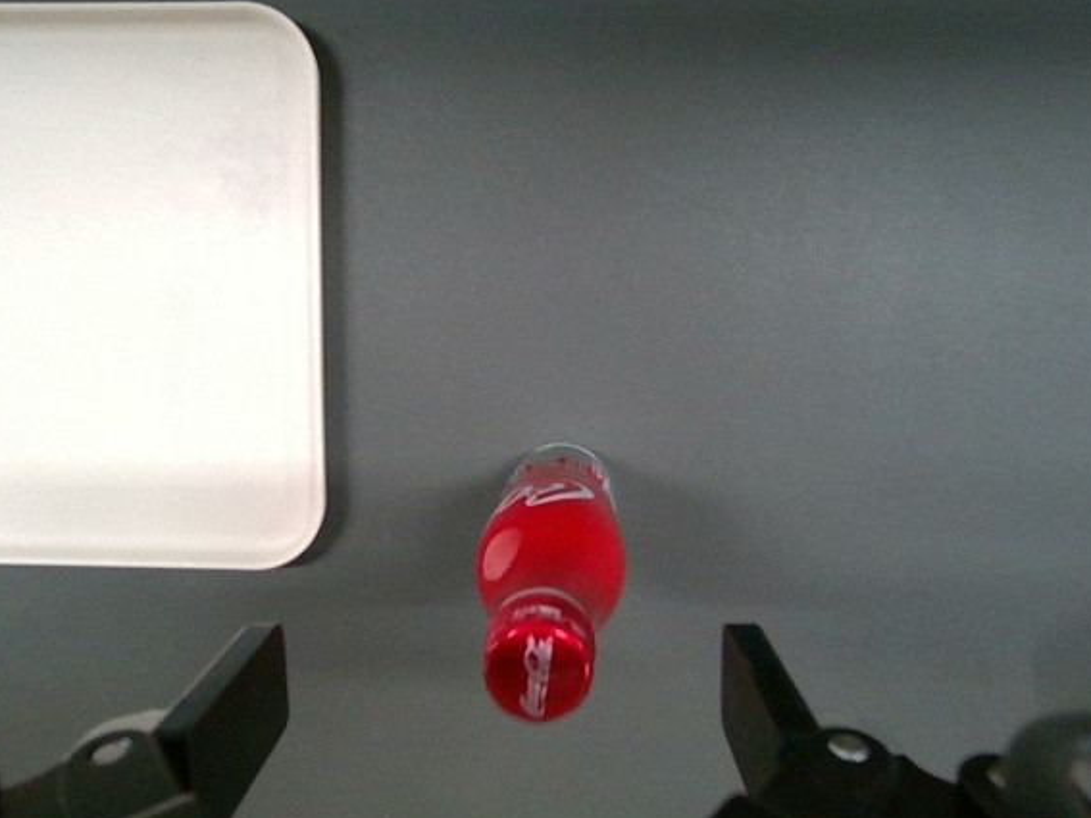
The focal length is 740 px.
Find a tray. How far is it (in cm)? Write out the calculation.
Position in the image: (108, 289)
Edges: (121, 4), (121, 566)
Size in pixels = 566 - 4 = 562 px
Real size ≈ 27.2 cm
Distance from the camera = focal length · real size / size in pixels = 740 · 27.2 / 562 = 35.8 cm
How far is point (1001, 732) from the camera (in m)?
0.364
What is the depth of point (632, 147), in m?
0.347
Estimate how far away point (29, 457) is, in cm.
36.6
